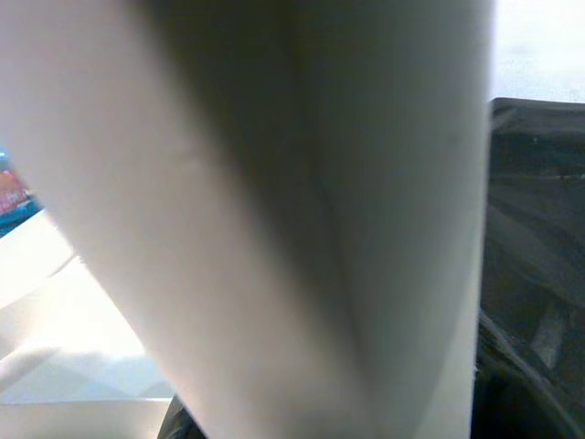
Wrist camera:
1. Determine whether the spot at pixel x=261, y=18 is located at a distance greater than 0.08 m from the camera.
no
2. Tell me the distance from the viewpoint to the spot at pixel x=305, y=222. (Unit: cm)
4 cm
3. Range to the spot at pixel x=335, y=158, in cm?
4 cm
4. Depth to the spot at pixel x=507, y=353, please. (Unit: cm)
6 cm
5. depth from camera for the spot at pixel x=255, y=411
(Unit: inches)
2 in
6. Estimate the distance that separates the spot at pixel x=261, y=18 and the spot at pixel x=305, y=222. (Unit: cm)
2 cm
